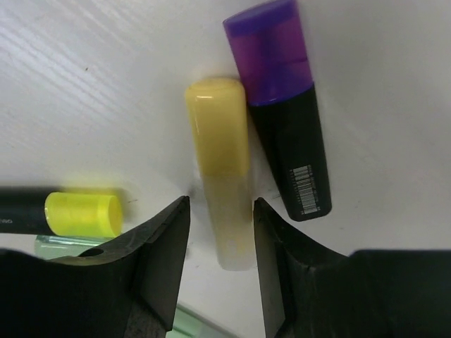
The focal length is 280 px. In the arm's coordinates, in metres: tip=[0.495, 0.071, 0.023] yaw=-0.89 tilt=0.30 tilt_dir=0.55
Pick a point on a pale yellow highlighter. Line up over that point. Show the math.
Pale yellow highlighter: pixel (220, 151)
Where the gripper would land: (220, 202)
Error right in the picture ≈ 0.001 m
Error up in the picture ≈ 0.039 m
Picture right, in the arm's axes = (cos(yaw), sin(yaw)) = (cos(-0.89), sin(-0.89)) = (0.629, -0.777)
Picture up, in the arm's axes = (-sin(yaw), cos(yaw)) = (0.777, 0.629)
Move = error right · picture right + error up · picture up = 0.001 · (0.629, -0.777) + 0.039 · (0.777, 0.629) = (0.031, 0.024) m
New position = tip + move = (0.495, 0.071) + (0.031, 0.024) = (0.526, 0.095) m
Distance to move = √(0.031² + 0.024²) = 0.039 m
Already lined up (within 0.02 m)? 0.039 ≥ 0.02, so no
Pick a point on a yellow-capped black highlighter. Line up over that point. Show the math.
Yellow-capped black highlighter: pixel (81, 213)
Where the gripper would land: (220, 202)
Error right in the picture ≈ -0.070 m
Error up in the picture ≈ 0.003 m
Picture right, in the arm's axes = (cos(yaw), sin(yaw)) = (cos(-0.89), sin(-0.89)) = (0.629, -0.777)
Picture up, in the arm's axes = (-sin(yaw), cos(yaw)) = (0.777, 0.629)
Move = error right · picture right + error up · picture up = -0.070 · (0.629, -0.777) + 0.003 · (0.777, 0.629) = (-0.042, 0.056) m
New position = tip + move = (0.495, 0.071) + (-0.042, 0.056) = (0.453, 0.127) m
Distance to move = √((-0.042)² + 0.056²) = 0.070 m
Already lined up (within 0.02 m)? 0.070 ≥ 0.02, so no
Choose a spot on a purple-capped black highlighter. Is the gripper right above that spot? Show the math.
Purple-capped black highlighter: pixel (283, 105)
Where the gripper would land: (220, 202)
Error right in the picture ≈ 0.026 m
Error up in the picture ≈ 0.059 m
Picture right, in the arm's axes = (cos(yaw), sin(yaw)) = (cos(-0.89), sin(-0.89)) = (0.629, -0.777)
Picture up, in the arm's axes = (-sin(yaw), cos(yaw)) = (0.777, 0.629)
Move = error right · picture right + error up · picture up = 0.026 · (0.629, -0.777) + 0.059 · (0.777, 0.629) = (0.062, 0.017) m
New position = tip + move = (0.495, 0.071) + (0.062, 0.017) = (0.557, 0.088) m
Distance to move = √(0.062² + 0.017²) = 0.064 m
Lined up (within 0.02 m)? 0.064 ≥ 0.02, so no
